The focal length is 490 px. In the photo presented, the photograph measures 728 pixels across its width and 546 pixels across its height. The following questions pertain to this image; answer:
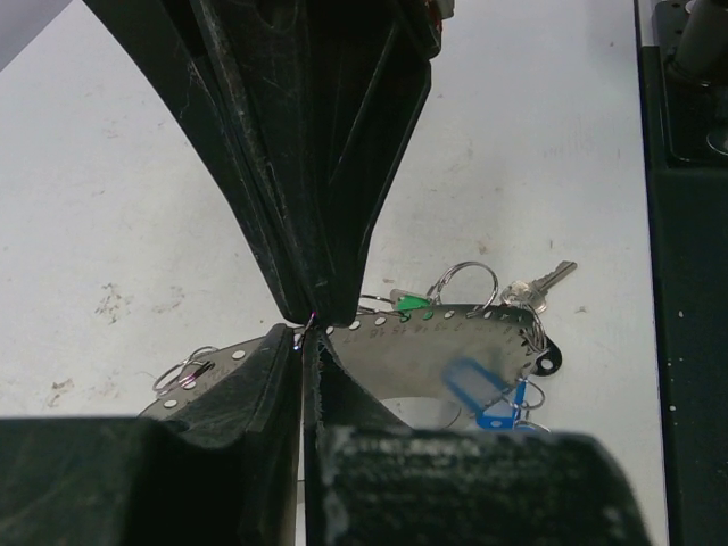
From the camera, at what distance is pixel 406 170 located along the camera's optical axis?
0.385 metres

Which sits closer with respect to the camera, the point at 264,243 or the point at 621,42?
the point at 264,243

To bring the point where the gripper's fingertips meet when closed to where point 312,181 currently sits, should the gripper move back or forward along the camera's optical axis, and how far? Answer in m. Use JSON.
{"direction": "back", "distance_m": 0.036}

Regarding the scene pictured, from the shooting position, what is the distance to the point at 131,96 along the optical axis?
50.3cm

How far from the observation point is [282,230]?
121 millimetres

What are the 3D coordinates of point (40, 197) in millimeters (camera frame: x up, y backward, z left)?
(70, -427, 299)

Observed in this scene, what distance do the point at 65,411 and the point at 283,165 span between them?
0.281 meters

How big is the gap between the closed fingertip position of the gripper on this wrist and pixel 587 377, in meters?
0.193

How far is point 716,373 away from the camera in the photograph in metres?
0.271

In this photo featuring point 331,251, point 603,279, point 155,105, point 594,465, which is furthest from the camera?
point 155,105

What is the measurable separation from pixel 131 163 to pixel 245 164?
380 mm

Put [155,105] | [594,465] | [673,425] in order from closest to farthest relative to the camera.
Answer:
[594,465], [673,425], [155,105]

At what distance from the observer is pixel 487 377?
202 mm

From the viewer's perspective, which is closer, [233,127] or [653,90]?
[233,127]

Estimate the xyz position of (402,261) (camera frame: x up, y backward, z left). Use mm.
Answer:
(8, -336, -25)

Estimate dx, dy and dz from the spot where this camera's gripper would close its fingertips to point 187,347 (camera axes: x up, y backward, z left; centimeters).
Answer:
(-3.0, -16.7, 9.8)

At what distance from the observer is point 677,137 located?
36.1 centimetres

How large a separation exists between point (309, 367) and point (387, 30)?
0.085 metres

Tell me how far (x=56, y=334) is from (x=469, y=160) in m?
0.331

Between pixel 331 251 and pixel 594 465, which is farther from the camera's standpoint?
pixel 331 251

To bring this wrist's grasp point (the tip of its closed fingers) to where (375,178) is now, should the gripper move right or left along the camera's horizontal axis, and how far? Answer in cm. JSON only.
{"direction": "right", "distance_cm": 2.2}

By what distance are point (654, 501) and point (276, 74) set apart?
254 millimetres

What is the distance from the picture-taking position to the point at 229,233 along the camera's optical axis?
0.369 m

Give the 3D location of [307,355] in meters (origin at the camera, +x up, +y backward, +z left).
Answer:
(-0.020, -0.117, 0.014)

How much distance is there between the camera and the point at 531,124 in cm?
39.6

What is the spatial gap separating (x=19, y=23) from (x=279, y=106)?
76.6 cm

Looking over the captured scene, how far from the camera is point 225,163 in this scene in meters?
0.116
